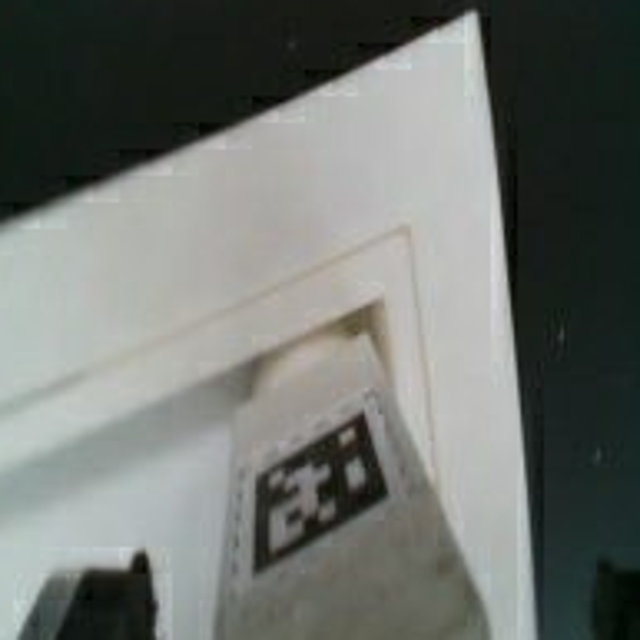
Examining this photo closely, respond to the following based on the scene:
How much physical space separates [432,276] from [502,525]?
3.9cm

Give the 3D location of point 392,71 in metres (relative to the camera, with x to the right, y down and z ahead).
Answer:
(0.015, -0.029, 0.109)

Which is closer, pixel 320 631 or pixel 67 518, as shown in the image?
pixel 320 631

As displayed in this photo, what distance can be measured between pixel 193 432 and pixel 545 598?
112mm

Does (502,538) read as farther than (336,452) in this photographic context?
Yes

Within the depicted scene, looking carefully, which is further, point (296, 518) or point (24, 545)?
point (24, 545)

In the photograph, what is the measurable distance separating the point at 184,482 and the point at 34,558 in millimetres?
40

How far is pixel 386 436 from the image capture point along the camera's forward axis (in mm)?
85

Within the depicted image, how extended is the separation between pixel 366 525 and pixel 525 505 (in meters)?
0.068

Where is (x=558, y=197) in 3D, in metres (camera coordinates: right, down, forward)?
(0.068, -0.020, 0.147)

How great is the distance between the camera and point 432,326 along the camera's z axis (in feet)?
0.381

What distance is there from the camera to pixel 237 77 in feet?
0.438

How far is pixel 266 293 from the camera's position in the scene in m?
0.112

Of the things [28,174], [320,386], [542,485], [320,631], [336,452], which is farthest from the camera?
[542,485]

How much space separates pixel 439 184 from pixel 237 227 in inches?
1.72

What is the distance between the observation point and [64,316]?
108 mm

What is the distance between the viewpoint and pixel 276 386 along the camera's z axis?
0.117m

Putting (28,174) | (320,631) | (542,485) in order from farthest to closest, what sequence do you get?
(542,485), (28,174), (320,631)

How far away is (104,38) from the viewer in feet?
0.424

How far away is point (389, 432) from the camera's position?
0.086m

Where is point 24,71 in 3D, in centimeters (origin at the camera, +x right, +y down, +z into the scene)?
(-7.0, -3.3, 12.8)

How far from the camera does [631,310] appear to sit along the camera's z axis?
15.4cm

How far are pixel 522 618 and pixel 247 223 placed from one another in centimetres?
8.6
